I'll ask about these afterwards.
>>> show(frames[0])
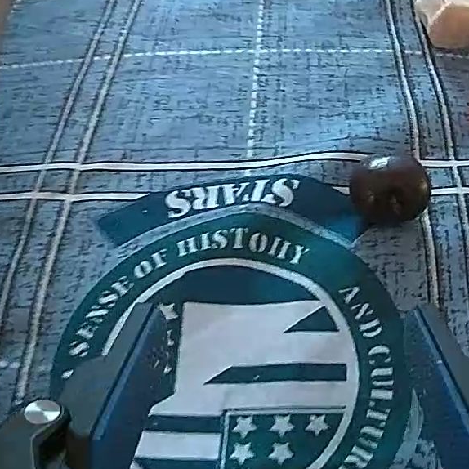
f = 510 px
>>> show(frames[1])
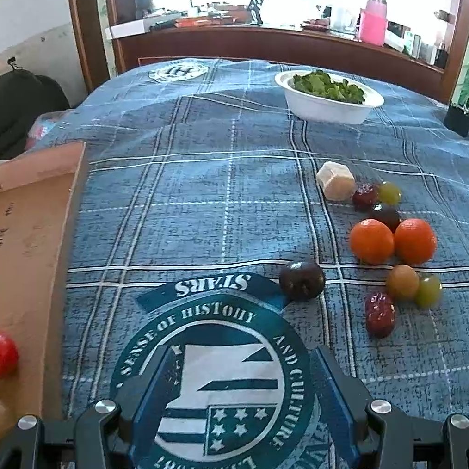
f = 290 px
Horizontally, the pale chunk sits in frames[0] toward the right.
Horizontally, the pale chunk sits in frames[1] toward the right.
